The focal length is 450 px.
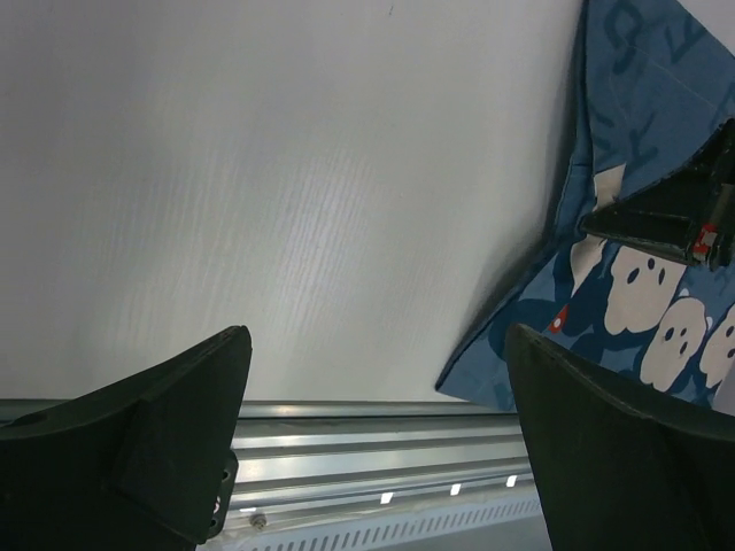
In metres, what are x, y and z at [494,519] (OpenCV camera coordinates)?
(0.140, 0.282, 0.516)

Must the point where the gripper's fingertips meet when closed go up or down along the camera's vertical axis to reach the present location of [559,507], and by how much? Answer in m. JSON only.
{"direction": "down", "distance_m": 0.035}

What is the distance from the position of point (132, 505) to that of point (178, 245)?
202mm

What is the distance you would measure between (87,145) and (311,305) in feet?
0.53

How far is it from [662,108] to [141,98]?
0.45 metres

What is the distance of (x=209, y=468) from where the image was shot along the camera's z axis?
11.4 centimetres

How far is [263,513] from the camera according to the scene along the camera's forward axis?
0.35m

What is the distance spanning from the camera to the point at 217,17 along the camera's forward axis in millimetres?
233

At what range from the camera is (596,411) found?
86mm

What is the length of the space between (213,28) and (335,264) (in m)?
0.16

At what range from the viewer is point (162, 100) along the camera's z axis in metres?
0.23

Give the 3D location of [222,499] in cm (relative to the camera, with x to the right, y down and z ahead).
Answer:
(-10.9, 16.1, 31.9)

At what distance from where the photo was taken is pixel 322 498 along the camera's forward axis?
0.38m

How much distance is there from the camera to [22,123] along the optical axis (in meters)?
0.21

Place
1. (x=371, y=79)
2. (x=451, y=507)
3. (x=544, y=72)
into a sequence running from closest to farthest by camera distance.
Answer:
(x=371, y=79), (x=544, y=72), (x=451, y=507)

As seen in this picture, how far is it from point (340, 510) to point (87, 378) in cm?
24.1

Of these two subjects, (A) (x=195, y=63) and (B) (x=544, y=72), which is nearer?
(A) (x=195, y=63)

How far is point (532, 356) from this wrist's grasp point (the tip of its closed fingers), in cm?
5.0

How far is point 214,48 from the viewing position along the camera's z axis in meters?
0.24

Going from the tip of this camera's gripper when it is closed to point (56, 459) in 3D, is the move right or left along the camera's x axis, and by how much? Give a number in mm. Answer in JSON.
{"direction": "left", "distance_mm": 44}

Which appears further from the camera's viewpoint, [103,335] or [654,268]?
[654,268]

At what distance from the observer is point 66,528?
2.61 inches

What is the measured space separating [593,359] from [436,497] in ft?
0.75

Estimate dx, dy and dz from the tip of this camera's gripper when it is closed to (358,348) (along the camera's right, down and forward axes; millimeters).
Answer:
(-12, 36, 196)

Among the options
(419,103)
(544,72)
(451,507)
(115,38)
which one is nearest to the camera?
(115,38)

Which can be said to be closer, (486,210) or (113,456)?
(113,456)

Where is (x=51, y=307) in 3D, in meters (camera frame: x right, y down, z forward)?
(-0.174, 0.017, 0.239)
